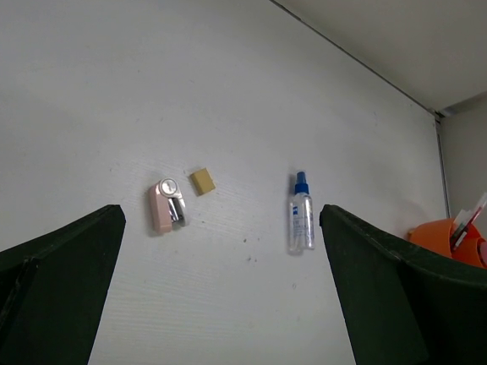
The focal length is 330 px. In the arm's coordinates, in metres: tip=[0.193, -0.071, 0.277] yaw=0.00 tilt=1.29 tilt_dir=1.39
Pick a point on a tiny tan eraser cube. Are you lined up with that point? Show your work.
Tiny tan eraser cube: at (201, 178)
Where the gripper would land, going straight down: (105, 263)
Gap right in the image ≈ 0.110 m
Gap up in the image ≈ 0.117 m
Image right, in the arm's axes = (cos(yaw), sin(yaw)) = (cos(0.00), sin(0.00)) = (1.000, 0.000)
Image up, in the arm's axes = (-sin(yaw), cos(yaw)) = (0.000, 1.000)
Move = gap right * image right + gap up * image up = 0.110 * (1.000, 0.000) + 0.117 * (0.000, 1.000) = (0.110, 0.117) m
New position = tip + move = (0.193, -0.071) + (0.110, 0.117) = (0.303, 0.046) m
Length of the move = sqrt(0.110^2 + 0.117^2) = 0.161 m
Lined up (within 0.02 m)? 0.161 >= 0.02, so no
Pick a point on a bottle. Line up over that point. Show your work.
Bottle: at (301, 217)
Where the gripper would land, going straight down: (105, 263)
Gap right in the image ≈ 0.278 m
Gap up in the image ≈ 0.080 m
Image right, in the arm's axes = (cos(yaw), sin(yaw)) = (cos(0.00), sin(0.00)) = (1.000, 0.000)
Image up, in the arm's axes = (-sin(yaw), cos(yaw)) = (0.000, 1.000)
Move = gap right * image right + gap up * image up = 0.278 * (1.000, 0.000) + 0.080 * (0.000, 1.000) = (0.278, 0.080) m
New position = tip + move = (0.193, -0.071) + (0.278, 0.080) = (0.471, 0.009) m
Length of the move = sqrt(0.278^2 + 0.080^2) = 0.289 m
Lined up to begin with (within 0.02 m)? 0.289 >= 0.02, so no
